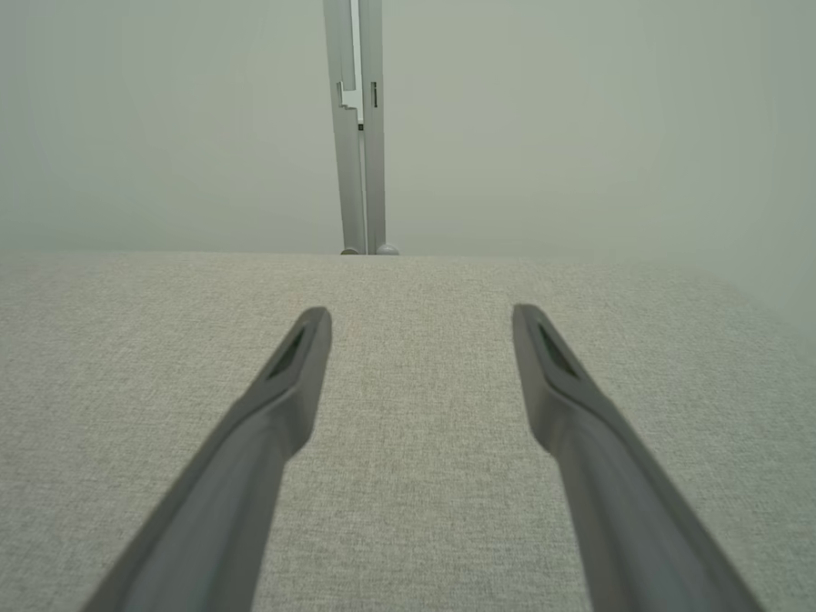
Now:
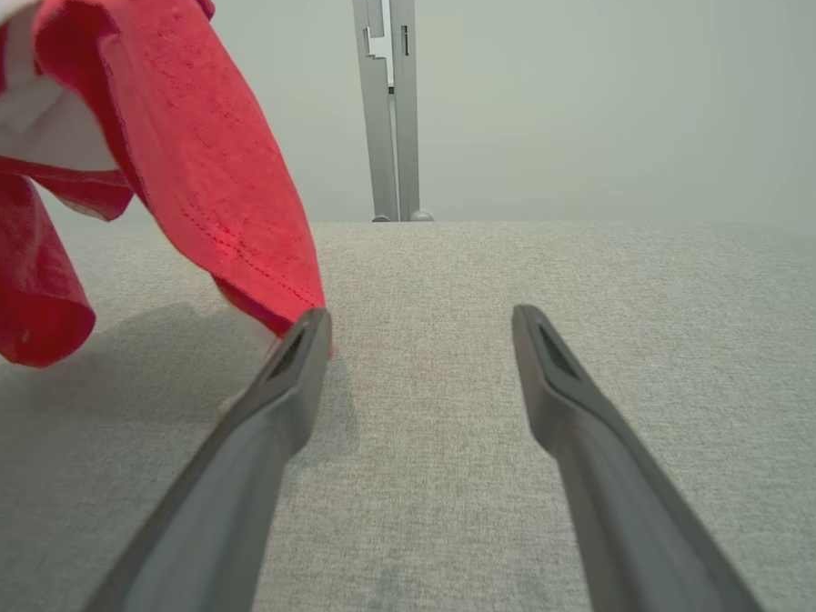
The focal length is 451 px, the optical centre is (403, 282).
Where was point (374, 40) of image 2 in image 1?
[346, 93]
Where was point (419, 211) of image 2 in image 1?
[385, 245]
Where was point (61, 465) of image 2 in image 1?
[65, 451]
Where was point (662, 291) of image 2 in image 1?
[576, 318]
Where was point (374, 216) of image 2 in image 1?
[343, 249]
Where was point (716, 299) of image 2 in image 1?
[619, 325]
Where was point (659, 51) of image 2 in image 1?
[594, 112]
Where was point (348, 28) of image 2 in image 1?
[322, 82]
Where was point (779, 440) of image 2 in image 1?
[648, 433]
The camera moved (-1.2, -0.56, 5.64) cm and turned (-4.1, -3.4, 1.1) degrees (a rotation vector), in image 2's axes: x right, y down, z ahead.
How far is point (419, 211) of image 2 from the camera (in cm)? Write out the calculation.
Match in image 1: (385, 245)
Lens distortion: small
With the camera's turn undone = (385, 245) rotated by (4.1, 3.4, -1.1) degrees = (411, 212)
Shift in x = 411 − 419 = -8 px, too small to triangulate
Depth ≈ 73.0 cm
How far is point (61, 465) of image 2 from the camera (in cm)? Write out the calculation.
Match in image 1: (65, 451)
Lens distortion: too large to triangulate
Depth ≈ 20.2 cm
